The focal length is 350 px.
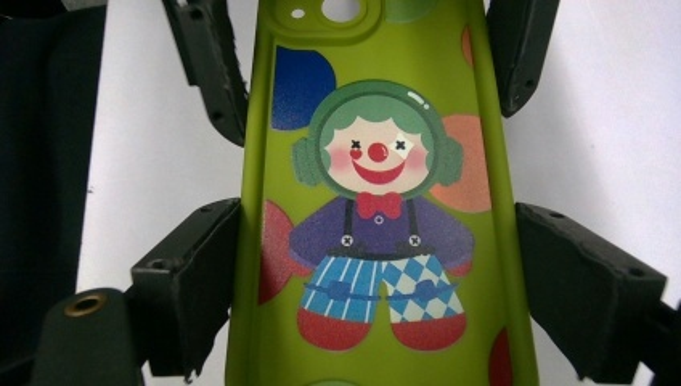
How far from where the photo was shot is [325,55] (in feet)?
0.31

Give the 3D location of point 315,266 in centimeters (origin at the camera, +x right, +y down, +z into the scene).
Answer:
(-0.5, 1.6, 7.7)

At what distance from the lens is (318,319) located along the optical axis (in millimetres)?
73

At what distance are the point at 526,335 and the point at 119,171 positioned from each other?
18.4cm

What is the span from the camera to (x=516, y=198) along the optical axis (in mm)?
172

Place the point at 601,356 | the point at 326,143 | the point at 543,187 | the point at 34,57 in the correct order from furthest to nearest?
1. the point at 34,57
2. the point at 543,187
3. the point at 326,143
4. the point at 601,356

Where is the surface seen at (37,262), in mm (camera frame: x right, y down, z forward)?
(-164, 38, 188)

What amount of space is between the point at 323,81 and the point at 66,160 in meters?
0.19

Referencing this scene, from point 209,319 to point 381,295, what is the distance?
3.5cm

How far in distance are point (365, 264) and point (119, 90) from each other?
0.594 feet

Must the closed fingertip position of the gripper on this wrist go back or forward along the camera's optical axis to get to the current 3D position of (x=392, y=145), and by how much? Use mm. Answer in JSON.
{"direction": "back", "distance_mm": 26}

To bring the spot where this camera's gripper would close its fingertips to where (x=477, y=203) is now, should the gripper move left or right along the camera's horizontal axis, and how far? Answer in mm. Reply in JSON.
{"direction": "right", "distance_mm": 23}

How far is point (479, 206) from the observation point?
8.1 cm

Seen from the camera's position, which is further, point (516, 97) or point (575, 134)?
point (575, 134)

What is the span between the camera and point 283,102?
91 millimetres

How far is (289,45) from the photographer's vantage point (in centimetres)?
9.6

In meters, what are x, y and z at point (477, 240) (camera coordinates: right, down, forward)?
(0.031, 0.011, 0.079)

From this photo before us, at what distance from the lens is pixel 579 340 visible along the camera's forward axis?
63mm

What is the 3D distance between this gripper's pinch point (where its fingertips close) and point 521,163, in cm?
10.9

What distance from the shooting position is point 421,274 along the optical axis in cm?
7.6

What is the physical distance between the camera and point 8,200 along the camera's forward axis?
0.19m

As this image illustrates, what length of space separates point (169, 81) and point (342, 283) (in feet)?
0.55

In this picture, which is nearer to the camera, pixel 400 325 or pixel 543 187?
pixel 400 325

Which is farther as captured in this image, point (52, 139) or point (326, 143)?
point (52, 139)

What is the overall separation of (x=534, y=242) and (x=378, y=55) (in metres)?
0.06

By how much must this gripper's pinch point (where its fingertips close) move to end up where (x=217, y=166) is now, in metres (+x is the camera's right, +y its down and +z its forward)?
(-0.070, -0.020, 0.062)

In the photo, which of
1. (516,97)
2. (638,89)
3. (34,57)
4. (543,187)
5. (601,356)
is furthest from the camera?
(34,57)
